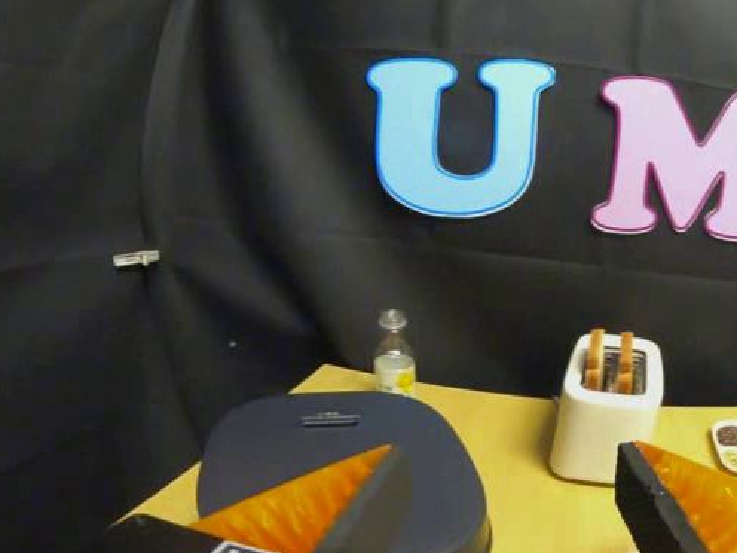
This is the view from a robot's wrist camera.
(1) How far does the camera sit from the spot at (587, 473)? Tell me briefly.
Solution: Looks like 52 cm.
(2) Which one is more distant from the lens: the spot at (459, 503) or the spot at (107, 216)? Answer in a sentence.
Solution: The spot at (107, 216) is deeper.
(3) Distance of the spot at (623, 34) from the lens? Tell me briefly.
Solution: About 59 cm from the camera.
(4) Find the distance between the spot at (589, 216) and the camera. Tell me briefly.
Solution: About 70 cm from the camera.
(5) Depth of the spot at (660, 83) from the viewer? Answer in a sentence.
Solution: I'd estimate 59 cm.
